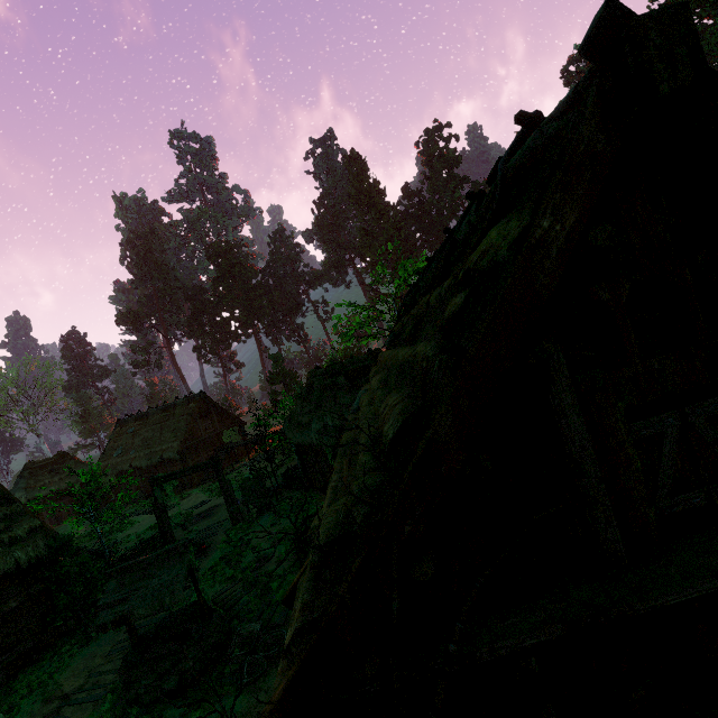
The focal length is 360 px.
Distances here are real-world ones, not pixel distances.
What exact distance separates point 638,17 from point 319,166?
74.4 meters

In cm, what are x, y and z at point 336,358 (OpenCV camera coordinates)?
(-266, -6, 4153)

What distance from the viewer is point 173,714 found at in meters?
7.95

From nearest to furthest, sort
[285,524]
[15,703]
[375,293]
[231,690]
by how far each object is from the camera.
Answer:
[231,690]
[15,703]
[285,524]
[375,293]

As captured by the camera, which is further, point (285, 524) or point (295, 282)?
point (295, 282)

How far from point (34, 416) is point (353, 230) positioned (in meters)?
68.9

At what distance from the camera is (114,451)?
35.6 metres

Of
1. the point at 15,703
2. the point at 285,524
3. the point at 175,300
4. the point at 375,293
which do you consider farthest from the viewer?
the point at 175,300

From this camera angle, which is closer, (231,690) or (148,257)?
(231,690)

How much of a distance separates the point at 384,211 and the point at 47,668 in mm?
57549

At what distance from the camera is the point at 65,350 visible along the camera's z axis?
65.6 m

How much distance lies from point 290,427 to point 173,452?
17.7 meters

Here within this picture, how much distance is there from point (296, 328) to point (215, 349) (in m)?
14.0

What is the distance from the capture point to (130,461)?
3331 cm

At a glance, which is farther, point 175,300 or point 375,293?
point 175,300

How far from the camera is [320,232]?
2514 inches

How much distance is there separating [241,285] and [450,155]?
124 ft

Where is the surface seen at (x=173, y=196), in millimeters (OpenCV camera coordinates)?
(-40147, -35053, 77625)

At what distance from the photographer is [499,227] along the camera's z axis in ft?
11.0

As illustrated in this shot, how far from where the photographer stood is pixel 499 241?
3133 millimetres

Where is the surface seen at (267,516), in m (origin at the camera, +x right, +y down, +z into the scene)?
(-4.62, 7.96, 18.12)

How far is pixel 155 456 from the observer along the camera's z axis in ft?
105

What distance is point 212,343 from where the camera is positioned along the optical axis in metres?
60.9
